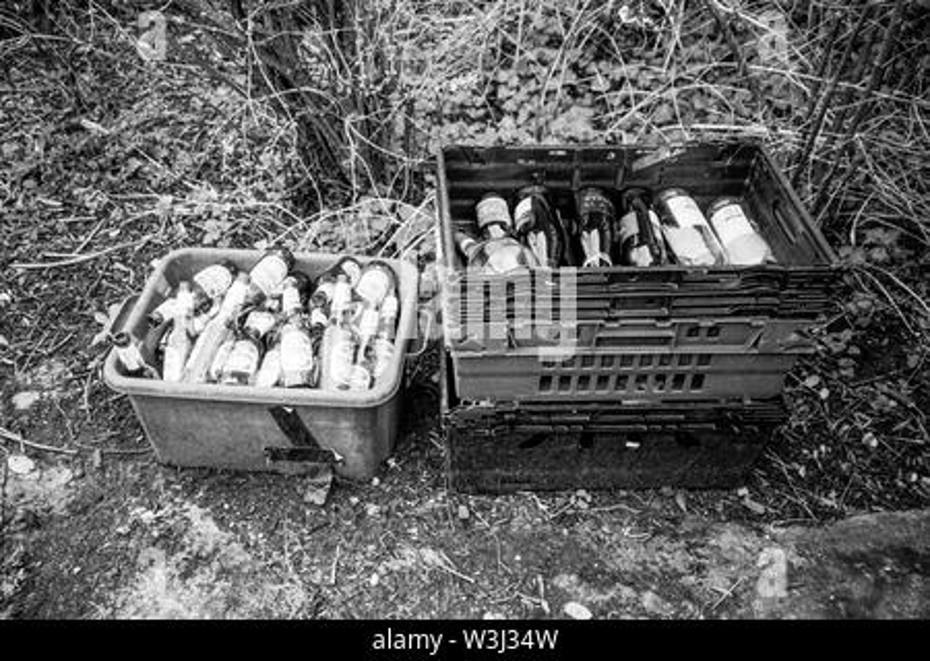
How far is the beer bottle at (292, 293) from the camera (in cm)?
263.5
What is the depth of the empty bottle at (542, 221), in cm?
239.5
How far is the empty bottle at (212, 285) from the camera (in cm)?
264.6
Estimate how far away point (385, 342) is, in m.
2.529
